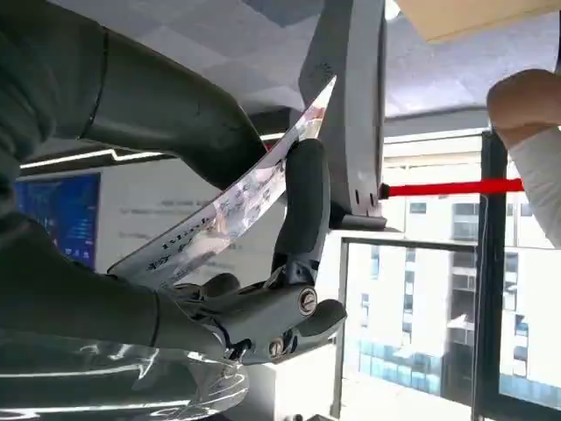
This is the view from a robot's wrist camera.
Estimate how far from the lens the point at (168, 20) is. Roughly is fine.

approximately 197 centimetres

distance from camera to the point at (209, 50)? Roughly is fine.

approximately 227 centimetres

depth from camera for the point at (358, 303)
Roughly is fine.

approximately 397 centimetres

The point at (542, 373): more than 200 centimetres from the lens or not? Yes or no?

yes

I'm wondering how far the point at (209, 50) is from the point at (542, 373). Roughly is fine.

approximately 322 centimetres

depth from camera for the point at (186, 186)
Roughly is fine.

approximately 395 centimetres

